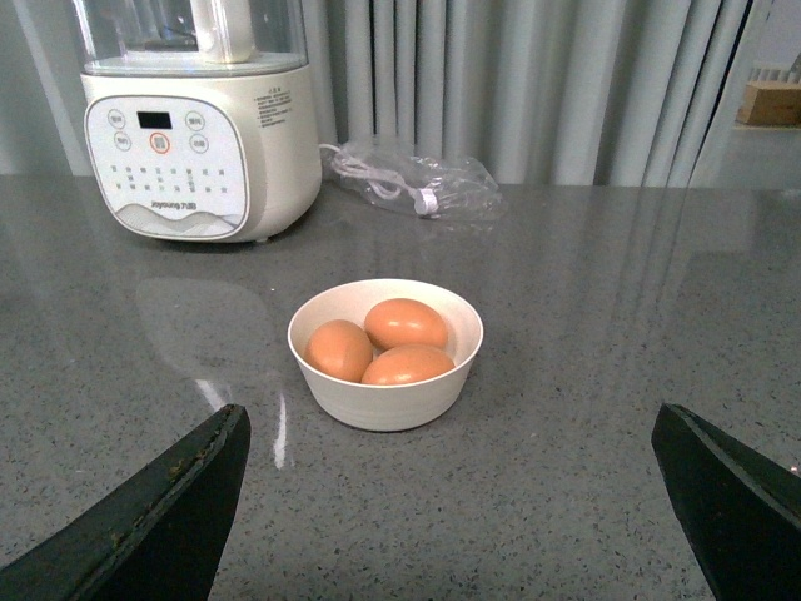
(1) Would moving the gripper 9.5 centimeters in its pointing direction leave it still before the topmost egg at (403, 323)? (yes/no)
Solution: Yes
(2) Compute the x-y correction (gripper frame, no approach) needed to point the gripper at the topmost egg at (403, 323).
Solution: Left by 0.7 centimeters, down by 10.3 centimeters
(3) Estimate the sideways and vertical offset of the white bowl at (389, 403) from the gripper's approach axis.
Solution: Left by 1.5 centimeters, down by 11.1 centimeters
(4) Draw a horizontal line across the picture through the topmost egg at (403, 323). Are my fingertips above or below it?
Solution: Below
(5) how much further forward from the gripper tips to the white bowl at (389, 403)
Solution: 13.2 centimeters
